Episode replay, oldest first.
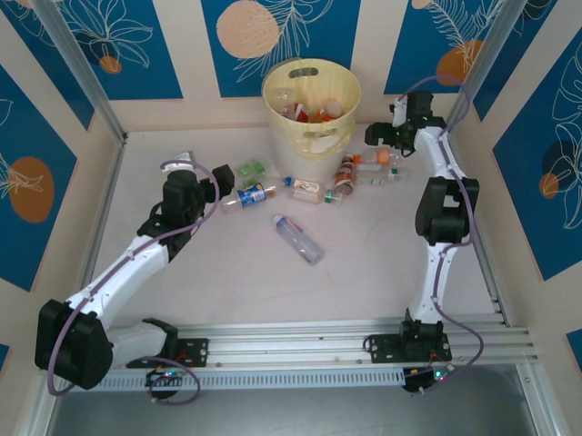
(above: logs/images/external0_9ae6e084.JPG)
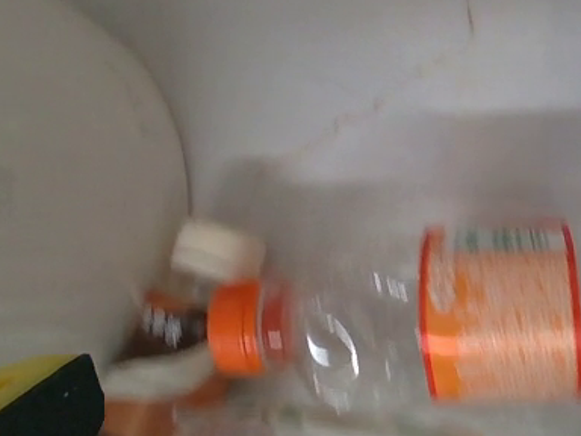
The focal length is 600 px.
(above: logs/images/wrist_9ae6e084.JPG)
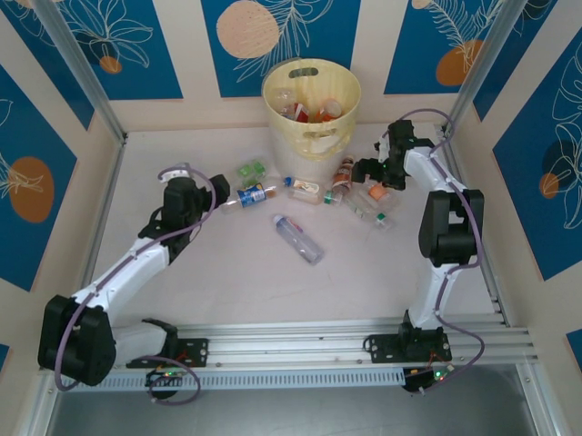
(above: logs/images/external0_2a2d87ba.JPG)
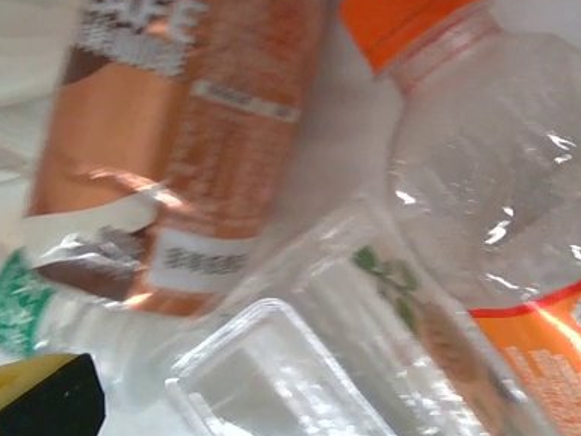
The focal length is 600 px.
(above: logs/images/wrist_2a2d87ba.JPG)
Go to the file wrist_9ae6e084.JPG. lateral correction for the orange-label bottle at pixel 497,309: Right
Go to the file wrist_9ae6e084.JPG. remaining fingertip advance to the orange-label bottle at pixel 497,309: 0.05 metres
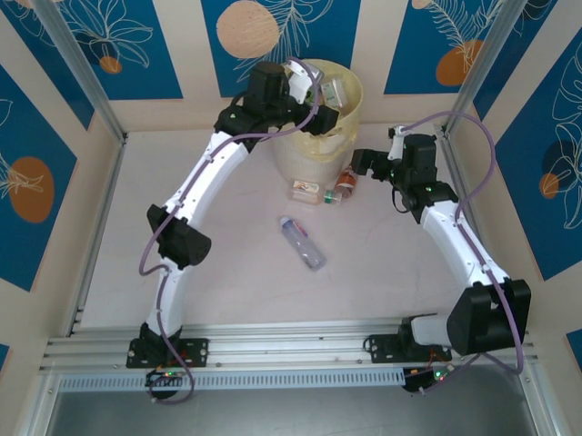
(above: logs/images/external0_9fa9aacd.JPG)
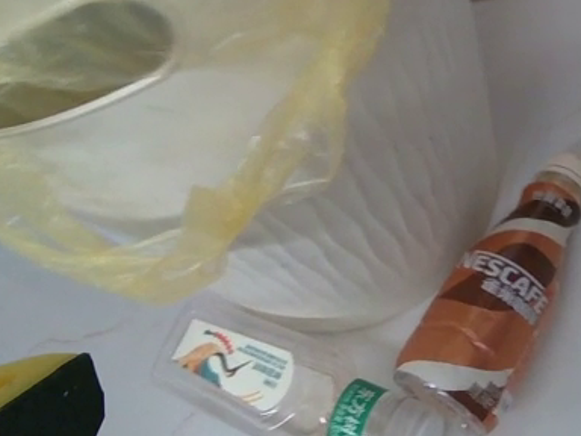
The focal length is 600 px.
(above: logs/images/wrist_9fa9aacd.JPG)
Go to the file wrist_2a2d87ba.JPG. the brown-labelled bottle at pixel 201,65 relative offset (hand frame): Left by 0.04 metres, up by 0.04 metres, forward by 0.05 metres
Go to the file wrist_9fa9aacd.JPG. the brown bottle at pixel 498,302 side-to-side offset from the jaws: Right by 0.06 metres
